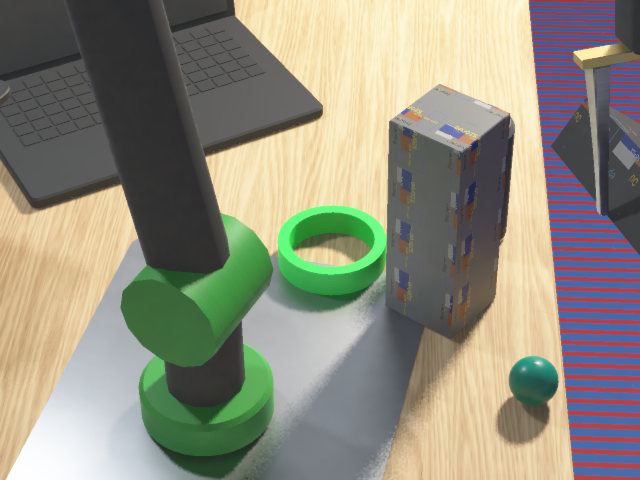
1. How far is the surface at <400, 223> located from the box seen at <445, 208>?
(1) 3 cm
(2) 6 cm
2
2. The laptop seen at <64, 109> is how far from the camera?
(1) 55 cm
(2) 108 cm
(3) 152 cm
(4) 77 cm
3
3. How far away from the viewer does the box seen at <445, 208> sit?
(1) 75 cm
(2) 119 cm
2
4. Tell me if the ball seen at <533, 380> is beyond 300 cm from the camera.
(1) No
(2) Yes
1
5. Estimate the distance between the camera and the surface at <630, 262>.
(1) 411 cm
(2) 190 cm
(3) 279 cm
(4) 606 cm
3
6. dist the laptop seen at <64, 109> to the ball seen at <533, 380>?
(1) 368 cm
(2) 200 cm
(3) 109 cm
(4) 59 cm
4
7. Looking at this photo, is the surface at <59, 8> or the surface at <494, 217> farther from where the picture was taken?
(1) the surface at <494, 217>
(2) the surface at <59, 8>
2
